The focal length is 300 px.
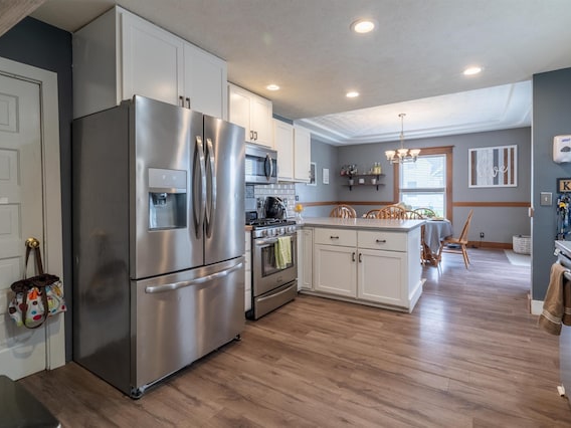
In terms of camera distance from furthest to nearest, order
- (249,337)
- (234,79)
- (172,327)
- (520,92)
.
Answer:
(520,92) > (234,79) > (249,337) > (172,327)

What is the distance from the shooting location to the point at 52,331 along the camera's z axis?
2.23m

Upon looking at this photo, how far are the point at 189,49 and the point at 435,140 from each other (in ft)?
20.9

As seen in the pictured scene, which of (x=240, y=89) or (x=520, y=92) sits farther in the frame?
(x=520, y=92)

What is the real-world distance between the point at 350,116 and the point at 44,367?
5312mm

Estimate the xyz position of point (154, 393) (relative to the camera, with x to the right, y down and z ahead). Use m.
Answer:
(-0.81, 1.12, 1.93)

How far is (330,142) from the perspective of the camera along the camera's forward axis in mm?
7803

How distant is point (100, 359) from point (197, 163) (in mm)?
1469

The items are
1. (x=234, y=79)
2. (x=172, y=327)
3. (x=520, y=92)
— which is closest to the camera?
(x=172, y=327)

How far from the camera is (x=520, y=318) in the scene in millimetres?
2868

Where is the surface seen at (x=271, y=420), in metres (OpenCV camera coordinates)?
(-0.07, 1.12, 1.65)

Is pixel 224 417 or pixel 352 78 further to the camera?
pixel 352 78

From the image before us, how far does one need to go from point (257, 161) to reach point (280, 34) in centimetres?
143

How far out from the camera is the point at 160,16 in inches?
81.8

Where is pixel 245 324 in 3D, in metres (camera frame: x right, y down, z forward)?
(-0.38, 1.06, 2.94)

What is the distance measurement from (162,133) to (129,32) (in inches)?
27.6

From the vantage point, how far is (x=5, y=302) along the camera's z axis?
2050 millimetres

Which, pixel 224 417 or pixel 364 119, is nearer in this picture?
pixel 224 417

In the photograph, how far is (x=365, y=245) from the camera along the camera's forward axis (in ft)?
10.6

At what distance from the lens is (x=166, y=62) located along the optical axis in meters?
2.24

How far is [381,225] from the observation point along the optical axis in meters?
3.23

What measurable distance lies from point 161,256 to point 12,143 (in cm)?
124

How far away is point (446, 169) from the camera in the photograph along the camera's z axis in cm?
696
